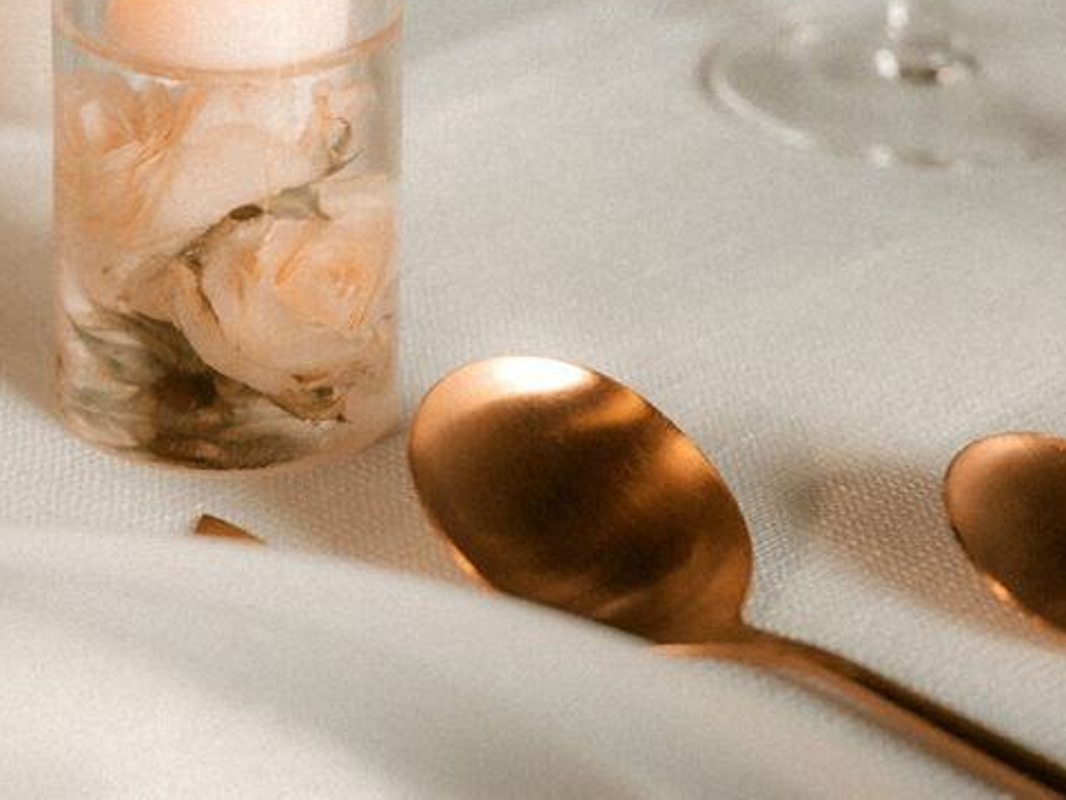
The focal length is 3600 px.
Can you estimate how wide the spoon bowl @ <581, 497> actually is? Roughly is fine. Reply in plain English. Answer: The width across the spoon bowl @ <581, 497> works out to 36 mm.
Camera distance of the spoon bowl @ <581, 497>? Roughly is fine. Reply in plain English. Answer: The camera sees the spoon bowl @ <581, 497> at a depth of 552 mm.
